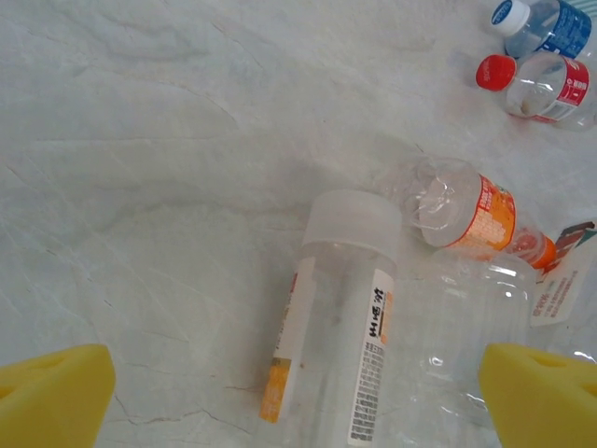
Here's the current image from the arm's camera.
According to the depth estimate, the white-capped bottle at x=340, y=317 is 19.0 centimetres from the camera.
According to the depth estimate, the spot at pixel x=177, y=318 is 20.2 centimetres from the camera.
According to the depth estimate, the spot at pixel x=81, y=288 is 18.9 centimetres from the camera.
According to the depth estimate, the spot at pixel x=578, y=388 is 6.7 centimetres from the camera.
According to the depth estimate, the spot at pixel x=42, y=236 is 18.9 centimetres from the camera.
